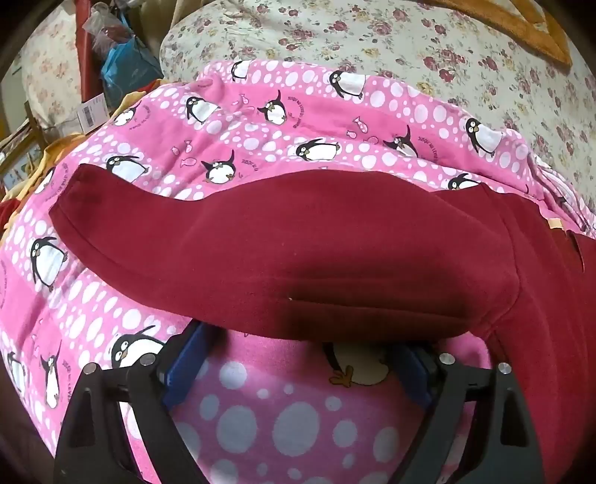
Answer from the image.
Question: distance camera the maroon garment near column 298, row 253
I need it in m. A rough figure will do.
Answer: Approximately 0.11m

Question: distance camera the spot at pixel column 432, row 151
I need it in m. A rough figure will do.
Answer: Approximately 0.23m

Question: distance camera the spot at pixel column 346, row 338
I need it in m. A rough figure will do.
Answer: Approximately 0.09m

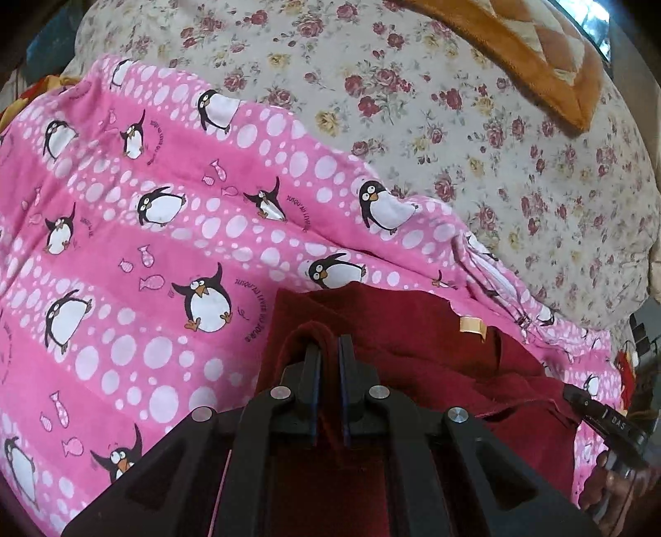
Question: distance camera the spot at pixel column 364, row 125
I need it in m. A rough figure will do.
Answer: Approximately 0.22m

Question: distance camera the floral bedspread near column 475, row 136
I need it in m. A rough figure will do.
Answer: Approximately 0.22m

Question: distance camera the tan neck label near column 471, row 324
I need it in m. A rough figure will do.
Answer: Approximately 0.24m

